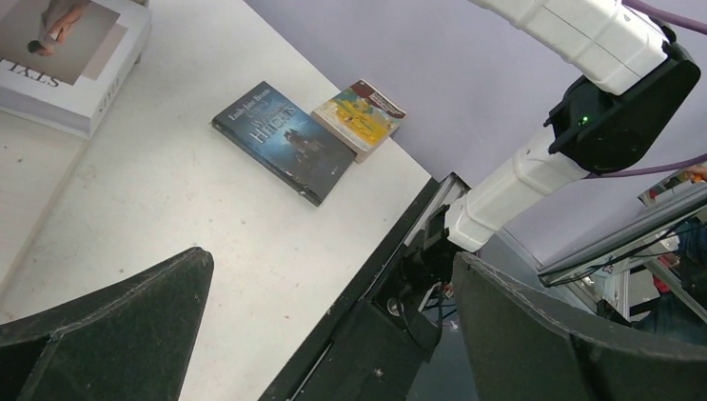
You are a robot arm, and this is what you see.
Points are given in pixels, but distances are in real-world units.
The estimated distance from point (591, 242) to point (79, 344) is 902 millimeters.
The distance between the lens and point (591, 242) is 811 millimeters.
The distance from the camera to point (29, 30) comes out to 464 millimeters.
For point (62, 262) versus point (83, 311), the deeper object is point (62, 262).
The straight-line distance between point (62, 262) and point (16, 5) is 305 millimeters.
